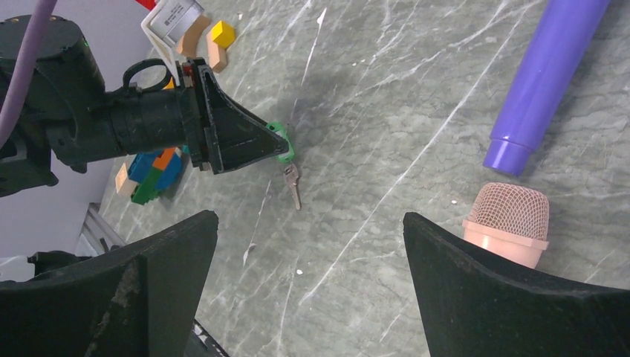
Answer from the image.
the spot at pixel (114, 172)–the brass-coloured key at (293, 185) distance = 53.3 cm
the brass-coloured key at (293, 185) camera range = 36.3 cm
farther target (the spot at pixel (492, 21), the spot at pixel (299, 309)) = the spot at pixel (299, 309)
